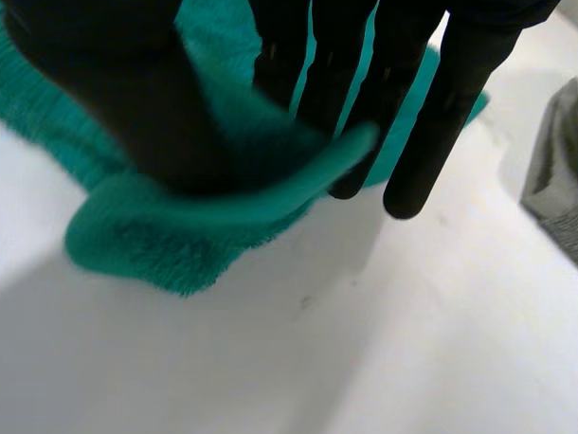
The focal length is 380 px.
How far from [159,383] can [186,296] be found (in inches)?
1.11

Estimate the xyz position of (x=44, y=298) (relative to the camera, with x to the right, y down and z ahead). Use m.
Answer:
(-0.075, 0.025, 0.112)

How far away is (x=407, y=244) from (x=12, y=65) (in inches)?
7.10

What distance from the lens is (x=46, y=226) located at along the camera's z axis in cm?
12.2

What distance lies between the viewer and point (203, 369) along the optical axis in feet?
0.393

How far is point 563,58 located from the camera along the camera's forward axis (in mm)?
412

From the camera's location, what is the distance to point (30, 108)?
136 mm

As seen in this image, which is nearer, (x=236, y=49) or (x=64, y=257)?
(x=64, y=257)

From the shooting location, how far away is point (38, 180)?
0.128 meters

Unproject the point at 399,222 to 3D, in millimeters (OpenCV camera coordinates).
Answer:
(54, 3, 184)

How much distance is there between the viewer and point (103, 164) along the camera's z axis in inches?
5.26

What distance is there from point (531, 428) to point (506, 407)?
1.3cm

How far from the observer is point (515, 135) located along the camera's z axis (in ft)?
0.899

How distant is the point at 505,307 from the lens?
18.4 centimetres

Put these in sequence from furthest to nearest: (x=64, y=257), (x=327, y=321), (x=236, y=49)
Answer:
(x=236, y=49)
(x=327, y=321)
(x=64, y=257)

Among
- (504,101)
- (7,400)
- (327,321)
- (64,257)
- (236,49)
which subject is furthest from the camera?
(504,101)

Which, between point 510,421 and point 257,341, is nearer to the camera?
point 257,341

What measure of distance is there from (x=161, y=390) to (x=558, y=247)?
0.760 ft

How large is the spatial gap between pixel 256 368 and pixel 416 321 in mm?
74

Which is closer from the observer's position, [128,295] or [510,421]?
[128,295]

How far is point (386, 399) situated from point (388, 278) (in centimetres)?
4.9

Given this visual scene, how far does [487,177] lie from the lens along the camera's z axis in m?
0.232

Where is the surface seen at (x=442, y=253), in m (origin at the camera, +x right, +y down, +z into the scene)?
(0.076, 0.018, 0.185)
